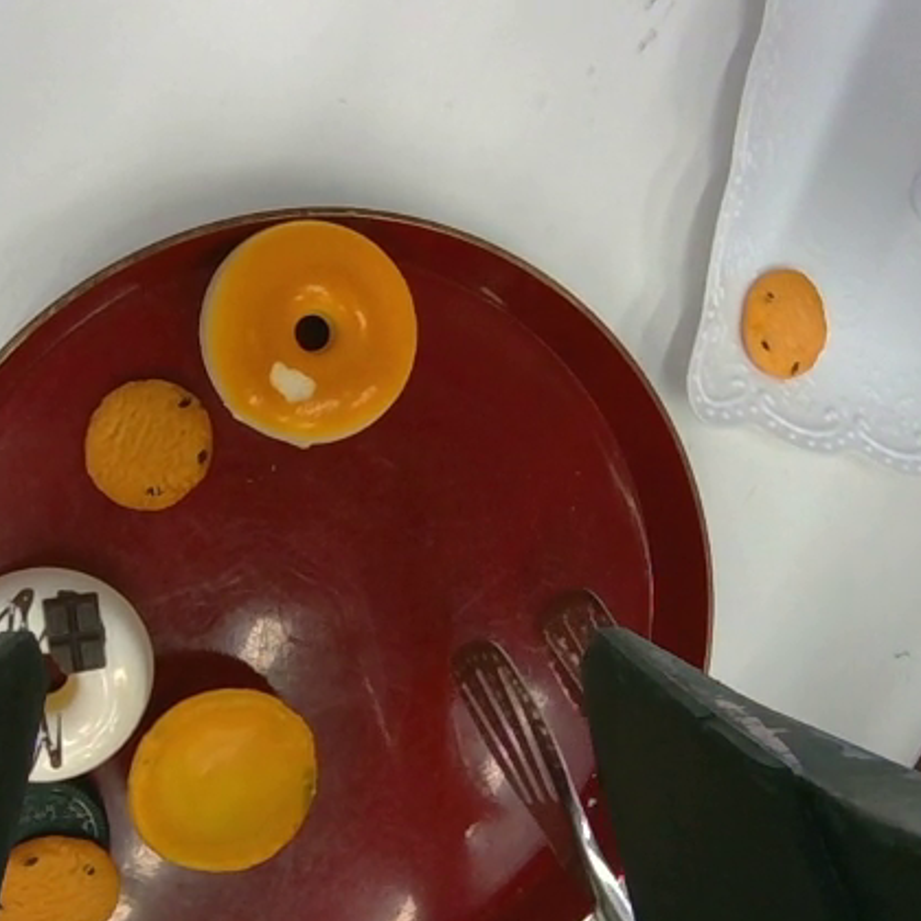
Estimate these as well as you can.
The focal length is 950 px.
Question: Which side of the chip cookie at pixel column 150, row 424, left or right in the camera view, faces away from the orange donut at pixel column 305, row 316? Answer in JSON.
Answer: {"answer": "left"}

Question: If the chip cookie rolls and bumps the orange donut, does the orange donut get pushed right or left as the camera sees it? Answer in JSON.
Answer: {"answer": "right"}

